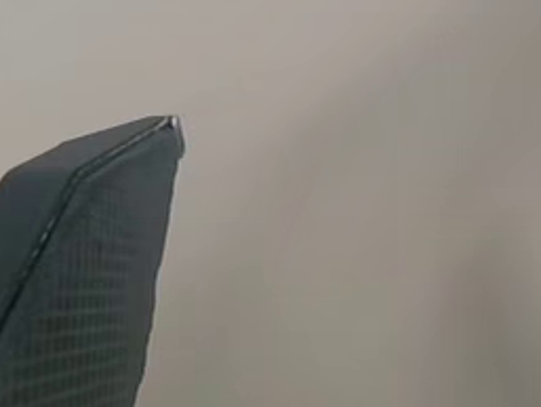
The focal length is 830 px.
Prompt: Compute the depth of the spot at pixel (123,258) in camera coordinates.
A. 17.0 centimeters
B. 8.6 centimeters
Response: B. 8.6 centimeters

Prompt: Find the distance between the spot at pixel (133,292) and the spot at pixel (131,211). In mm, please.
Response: 8 millimeters

